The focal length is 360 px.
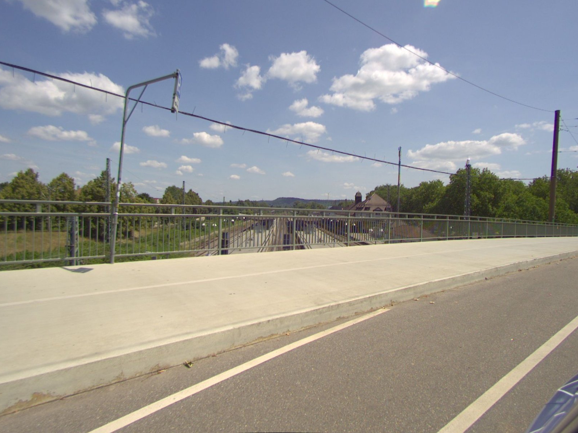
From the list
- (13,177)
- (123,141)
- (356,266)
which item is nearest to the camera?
(123,141)

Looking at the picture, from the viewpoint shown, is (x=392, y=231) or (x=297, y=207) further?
(x=392, y=231)

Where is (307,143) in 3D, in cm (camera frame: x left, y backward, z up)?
(-63, -1186, 232)

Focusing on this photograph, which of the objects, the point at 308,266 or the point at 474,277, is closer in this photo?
the point at 308,266

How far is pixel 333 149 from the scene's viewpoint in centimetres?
1270

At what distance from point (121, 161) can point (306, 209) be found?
222 inches

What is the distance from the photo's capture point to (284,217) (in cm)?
1051

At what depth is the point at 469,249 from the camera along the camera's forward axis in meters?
13.2

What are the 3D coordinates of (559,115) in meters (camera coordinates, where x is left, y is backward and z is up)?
(-24.84, -33.42, 8.96)

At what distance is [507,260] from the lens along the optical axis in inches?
412

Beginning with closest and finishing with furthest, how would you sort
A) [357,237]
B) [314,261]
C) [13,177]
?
[314,261], [357,237], [13,177]

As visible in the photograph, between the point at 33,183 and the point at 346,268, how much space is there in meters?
78.9

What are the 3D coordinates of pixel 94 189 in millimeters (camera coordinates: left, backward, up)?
(35861, -65418, 4880)

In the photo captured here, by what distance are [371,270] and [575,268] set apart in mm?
7652

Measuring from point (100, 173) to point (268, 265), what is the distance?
69.8 m

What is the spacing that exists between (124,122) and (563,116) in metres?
39.2

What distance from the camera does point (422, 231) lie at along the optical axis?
16007 millimetres

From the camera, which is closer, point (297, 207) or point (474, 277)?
point (474, 277)

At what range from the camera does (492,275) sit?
9.19 m

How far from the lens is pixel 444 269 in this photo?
28.1 ft

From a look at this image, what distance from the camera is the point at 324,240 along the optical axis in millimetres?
11669

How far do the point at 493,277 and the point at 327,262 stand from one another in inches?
167

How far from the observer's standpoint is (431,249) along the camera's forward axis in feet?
41.1
